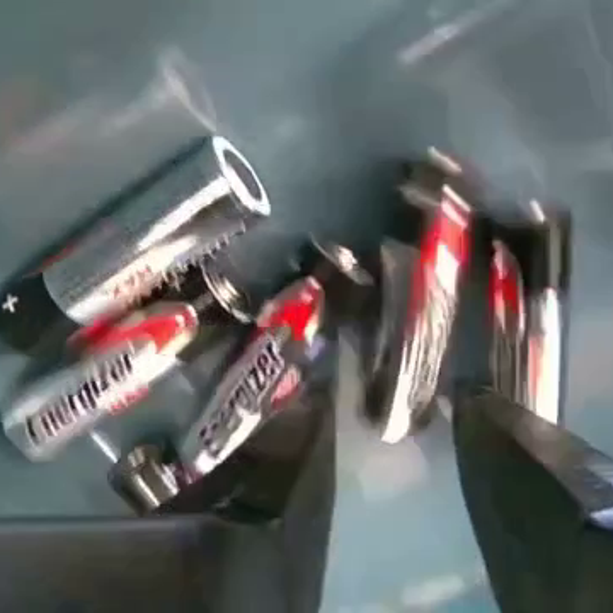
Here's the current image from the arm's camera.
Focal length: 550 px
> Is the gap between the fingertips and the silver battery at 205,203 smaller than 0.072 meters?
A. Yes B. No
A
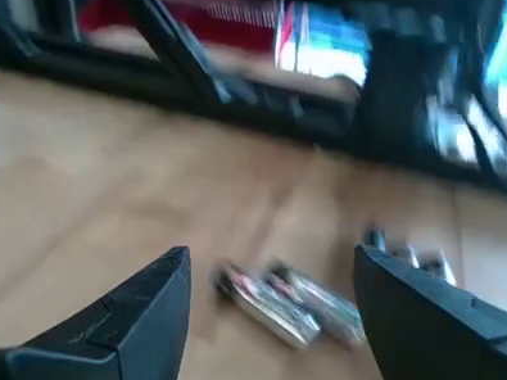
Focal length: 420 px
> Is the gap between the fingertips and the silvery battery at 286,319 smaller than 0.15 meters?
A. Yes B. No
A
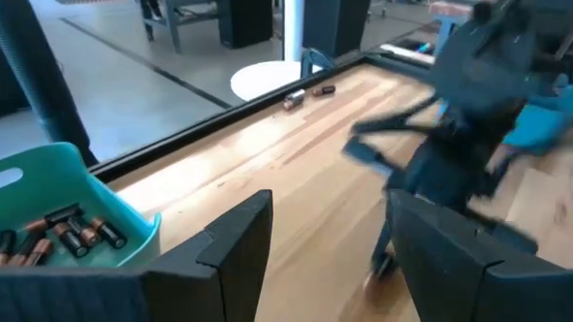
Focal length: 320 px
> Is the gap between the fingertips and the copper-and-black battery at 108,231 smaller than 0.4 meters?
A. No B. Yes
B
